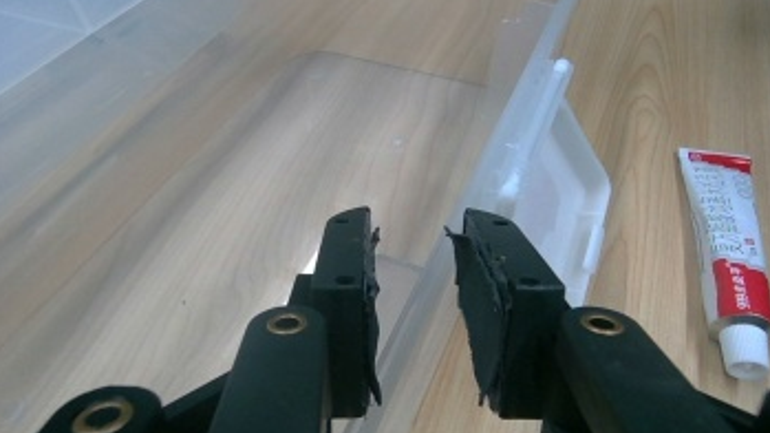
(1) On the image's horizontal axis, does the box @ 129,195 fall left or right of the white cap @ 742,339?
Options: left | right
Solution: left
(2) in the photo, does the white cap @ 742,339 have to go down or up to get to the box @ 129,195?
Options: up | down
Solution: up
